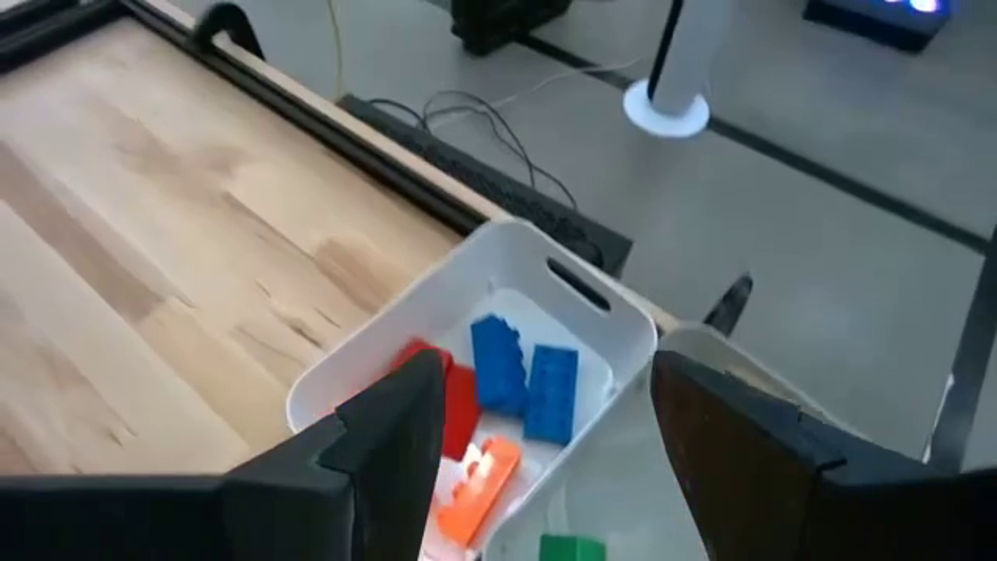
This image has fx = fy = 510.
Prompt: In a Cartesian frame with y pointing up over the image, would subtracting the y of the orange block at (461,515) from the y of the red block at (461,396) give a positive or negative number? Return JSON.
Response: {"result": "positive"}

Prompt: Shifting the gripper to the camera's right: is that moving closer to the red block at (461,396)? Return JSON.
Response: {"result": "no"}

